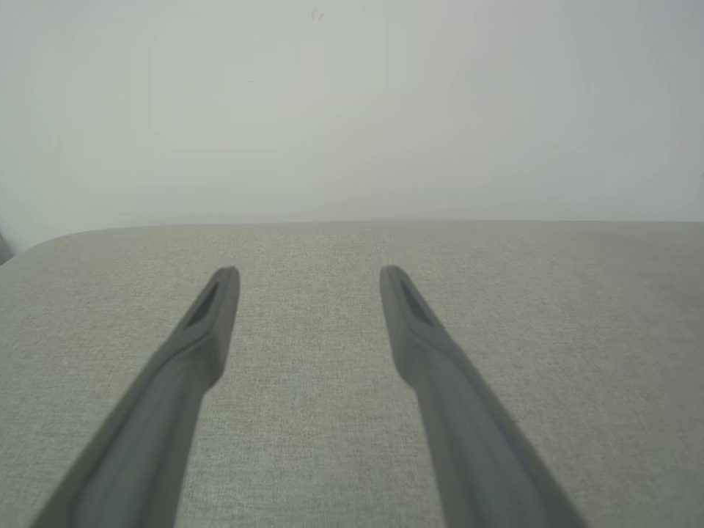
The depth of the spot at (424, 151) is 64 cm.
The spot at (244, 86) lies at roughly 56 cm from the camera.
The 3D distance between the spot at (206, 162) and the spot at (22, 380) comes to 48 cm.
